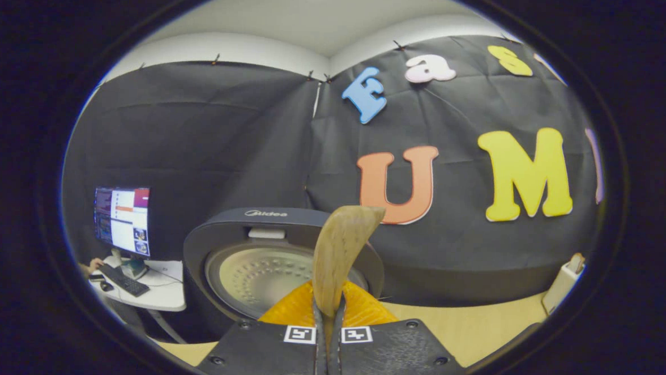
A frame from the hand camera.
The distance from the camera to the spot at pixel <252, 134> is 86.9 cm.
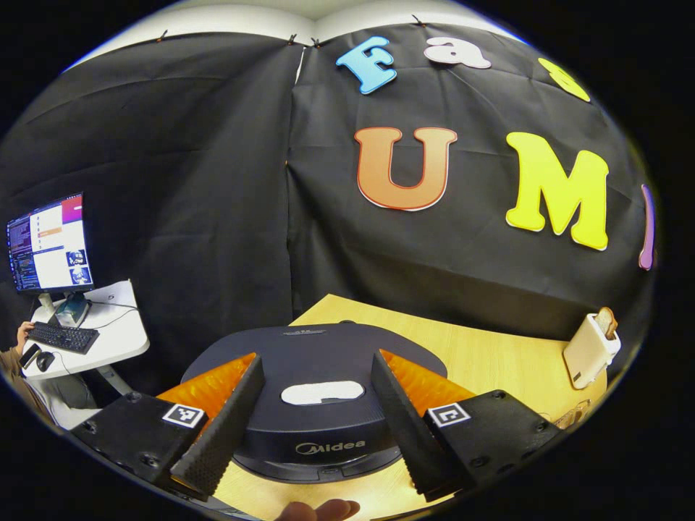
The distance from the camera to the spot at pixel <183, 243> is 66.9 cm.
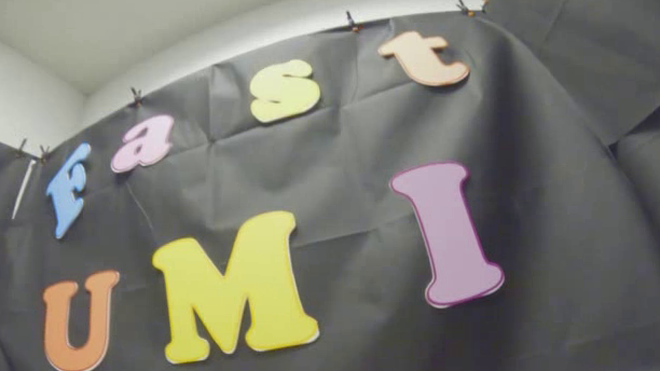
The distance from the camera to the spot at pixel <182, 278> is 70.5 cm.
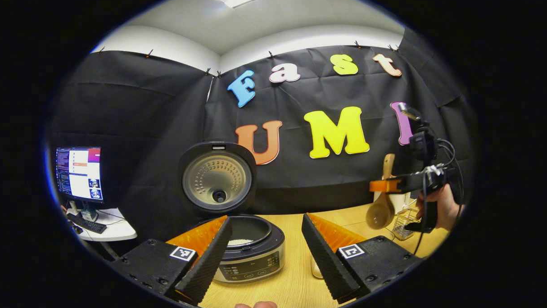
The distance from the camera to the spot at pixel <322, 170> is 70.5 cm.
